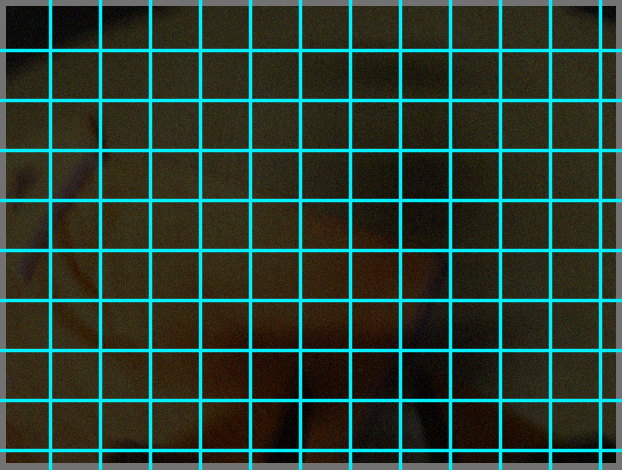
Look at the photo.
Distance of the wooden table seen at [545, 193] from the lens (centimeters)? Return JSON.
{"value_cm": 15.3}
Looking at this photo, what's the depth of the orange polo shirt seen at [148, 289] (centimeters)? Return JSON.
{"value_cm": 15.9}
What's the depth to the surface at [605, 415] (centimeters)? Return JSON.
{"value_cm": 11.2}
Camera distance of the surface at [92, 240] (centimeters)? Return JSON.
{"value_cm": 17.1}
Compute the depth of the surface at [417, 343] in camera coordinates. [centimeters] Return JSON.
{"value_cm": 14.1}
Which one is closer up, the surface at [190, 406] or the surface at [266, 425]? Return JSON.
{"value": "surface at [266, 425]"}
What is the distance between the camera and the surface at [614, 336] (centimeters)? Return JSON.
{"value_cm": 12.5}
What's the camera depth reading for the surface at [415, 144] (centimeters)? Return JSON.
{"value_cm": 16.8}
